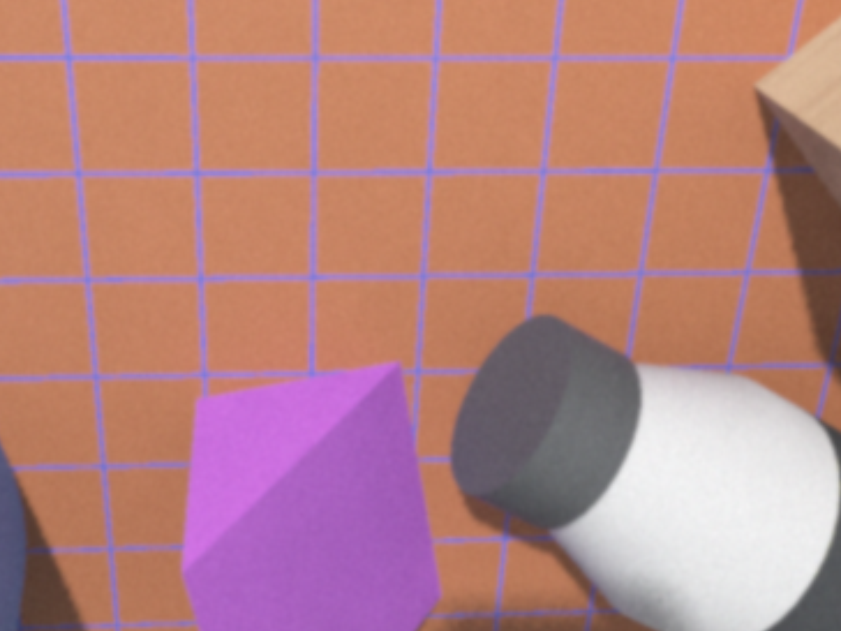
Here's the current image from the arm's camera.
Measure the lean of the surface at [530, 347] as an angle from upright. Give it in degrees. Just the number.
0
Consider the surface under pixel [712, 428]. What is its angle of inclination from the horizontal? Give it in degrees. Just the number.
62
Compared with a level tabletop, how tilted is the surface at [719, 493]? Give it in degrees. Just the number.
36
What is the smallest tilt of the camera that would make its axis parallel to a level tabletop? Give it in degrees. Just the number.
61
